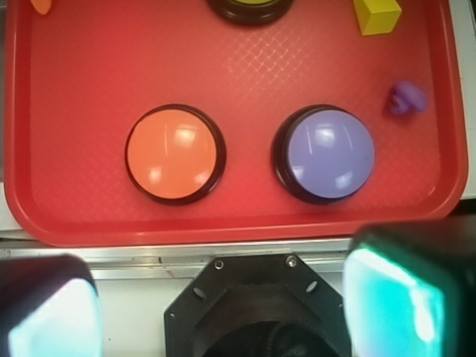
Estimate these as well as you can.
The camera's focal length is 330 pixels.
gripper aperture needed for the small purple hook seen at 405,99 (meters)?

roughly 0.030 m

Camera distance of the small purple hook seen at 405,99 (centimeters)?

roughly 29.2 cm

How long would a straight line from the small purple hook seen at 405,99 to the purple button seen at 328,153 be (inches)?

roughly 3.6 in

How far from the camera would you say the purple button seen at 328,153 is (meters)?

roughly 0.274 m

